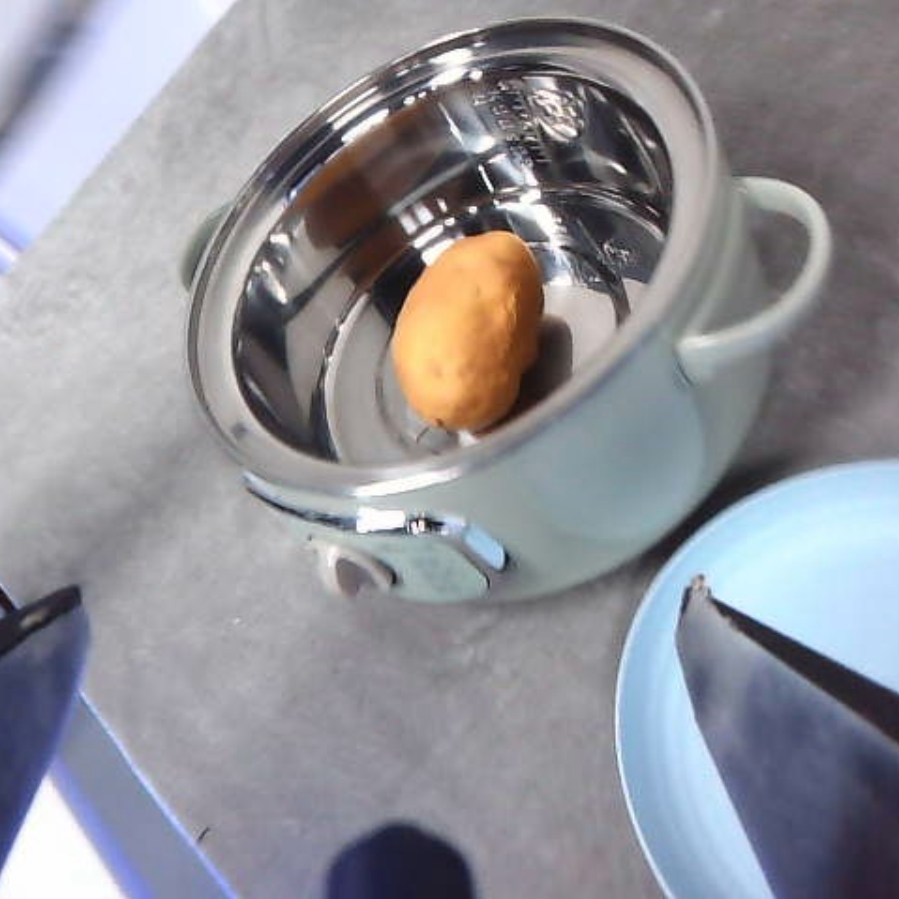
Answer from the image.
the golden-brown potato at (470, 327) tip-to-tip length: 9.4 cm
true width of the golden-brown potato at (470, 327): 6.4 cm
camera-to-golden-brown potato at (470, 327) distance: 36.0 cm
